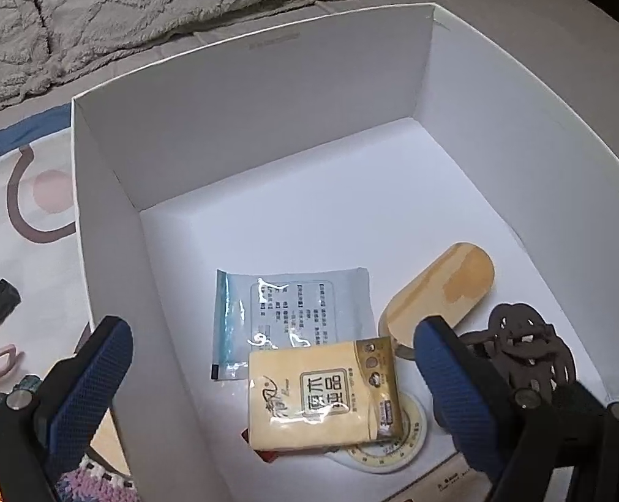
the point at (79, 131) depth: 6 in
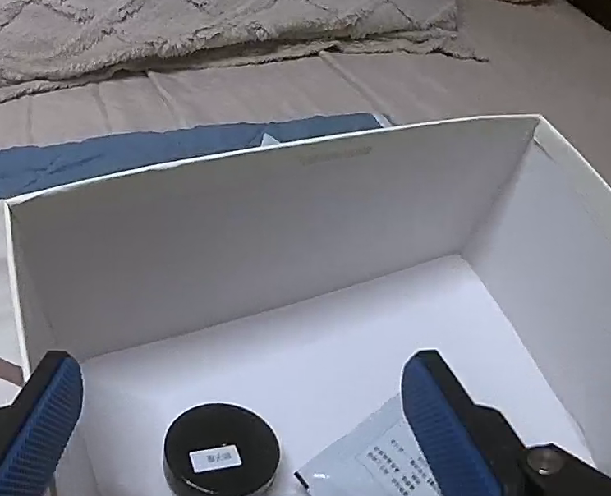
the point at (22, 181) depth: 11 in
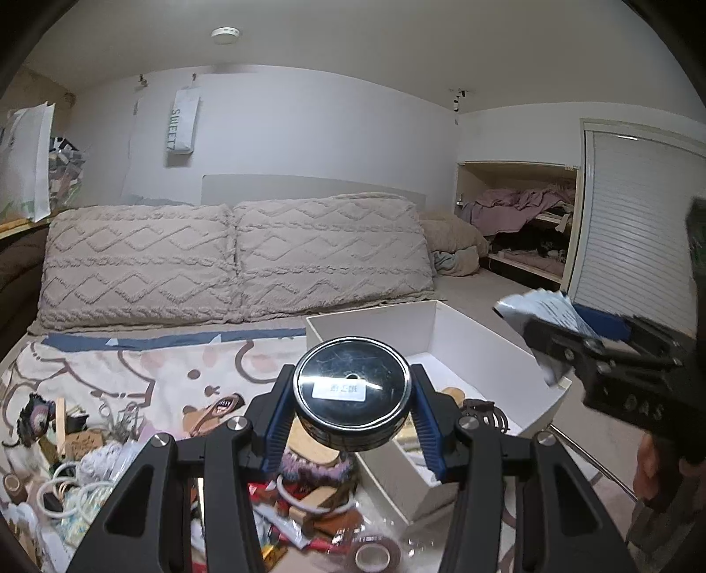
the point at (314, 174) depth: 45 in
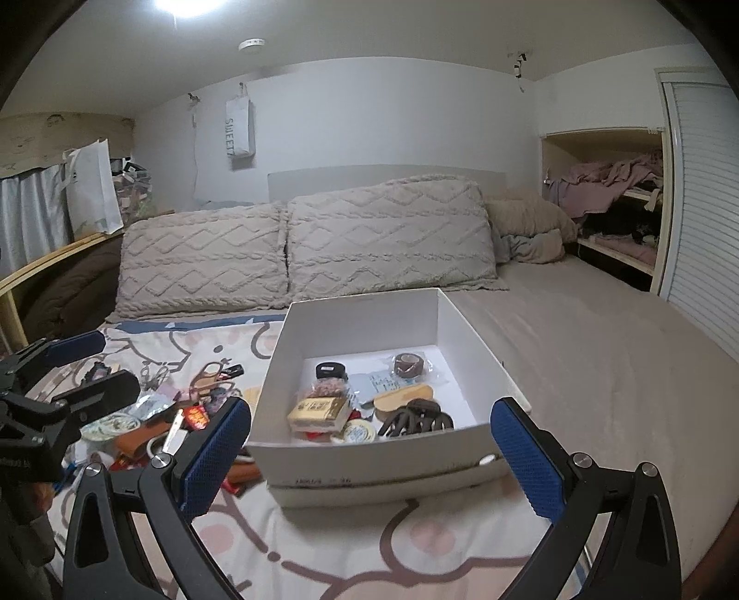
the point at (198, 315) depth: 29 in
